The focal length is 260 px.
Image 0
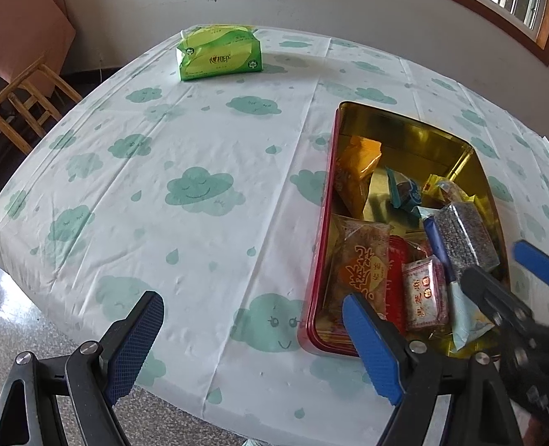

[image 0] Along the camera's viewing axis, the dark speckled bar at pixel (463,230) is 15 centimetres out.
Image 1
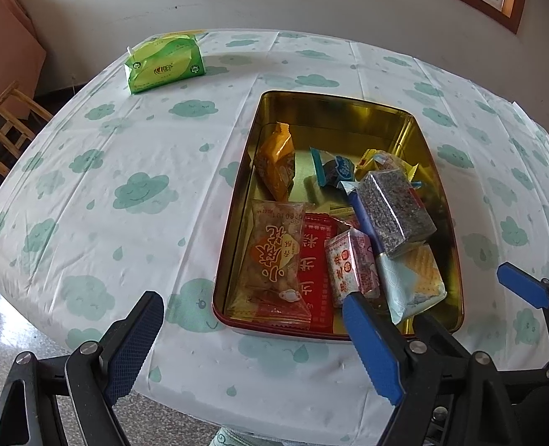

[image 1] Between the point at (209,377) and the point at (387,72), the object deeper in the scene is the point at (387,72).
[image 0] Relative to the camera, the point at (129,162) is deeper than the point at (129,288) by 7 centimetres.
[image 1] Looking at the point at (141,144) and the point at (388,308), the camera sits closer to the point at (388,308).
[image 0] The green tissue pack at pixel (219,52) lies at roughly 32 centimetres from the camera.
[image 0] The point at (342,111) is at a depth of 24 centimetres.
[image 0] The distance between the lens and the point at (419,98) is 36 centimetres.
